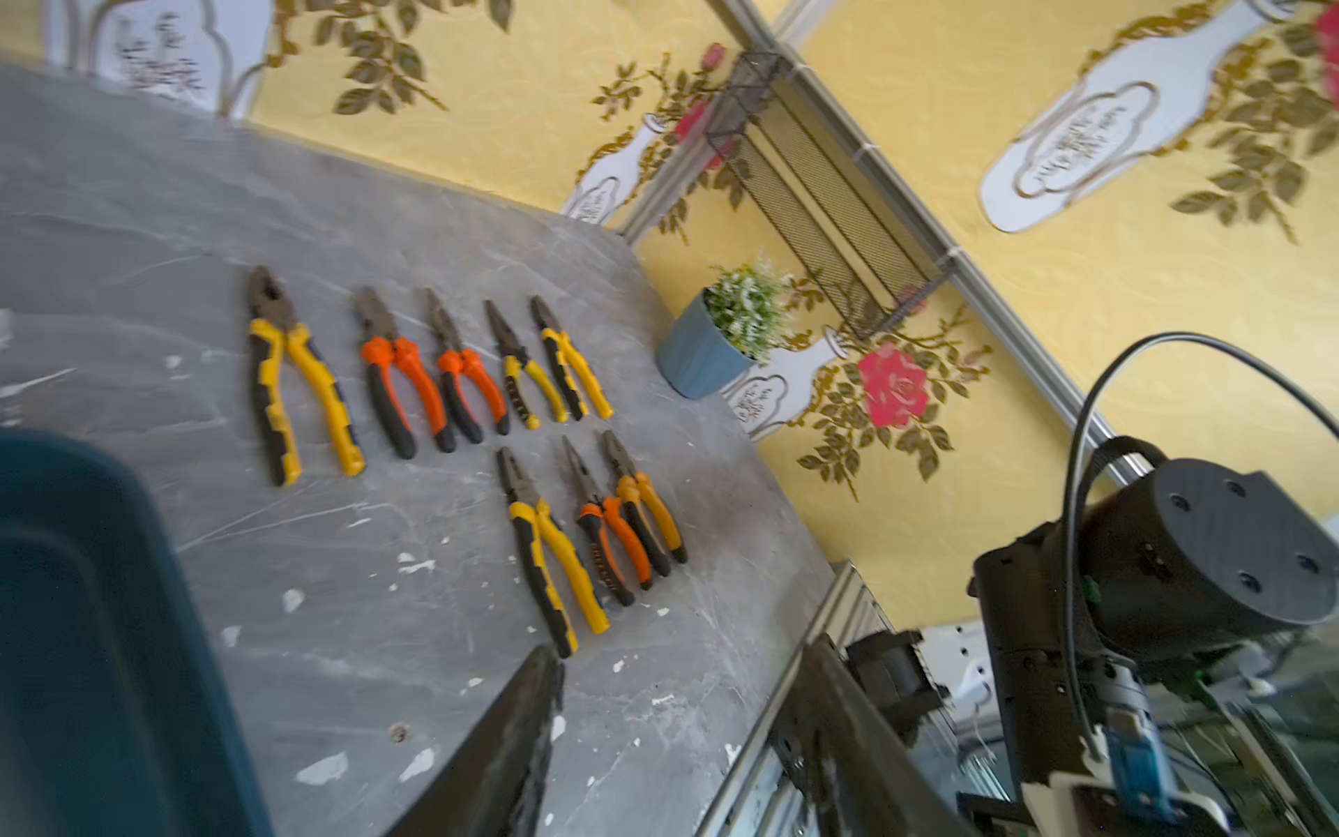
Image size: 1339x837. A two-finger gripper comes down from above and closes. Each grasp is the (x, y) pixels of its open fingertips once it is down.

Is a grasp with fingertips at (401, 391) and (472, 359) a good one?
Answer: Yes

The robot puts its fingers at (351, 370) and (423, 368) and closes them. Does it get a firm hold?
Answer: Yes

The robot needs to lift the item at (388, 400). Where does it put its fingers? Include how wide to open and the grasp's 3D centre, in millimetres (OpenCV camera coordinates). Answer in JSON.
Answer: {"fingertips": [[336, 372], [426, 356]], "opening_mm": 79, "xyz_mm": [-249, -33, 403]}

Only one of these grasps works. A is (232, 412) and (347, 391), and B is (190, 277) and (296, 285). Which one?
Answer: A

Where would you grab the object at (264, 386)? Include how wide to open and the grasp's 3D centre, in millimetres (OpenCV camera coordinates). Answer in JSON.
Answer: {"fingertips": [[227, 372], [335, 372]], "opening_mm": 63, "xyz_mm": [-285, -22, 342]}

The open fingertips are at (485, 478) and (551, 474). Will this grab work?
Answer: No

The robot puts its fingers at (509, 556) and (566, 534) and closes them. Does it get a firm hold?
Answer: Yes

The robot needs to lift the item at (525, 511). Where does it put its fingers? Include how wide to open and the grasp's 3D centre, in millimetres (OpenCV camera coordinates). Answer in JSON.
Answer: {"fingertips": [[508, 576], [568, 529]], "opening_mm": 77, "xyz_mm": [-116, 120, 407]}

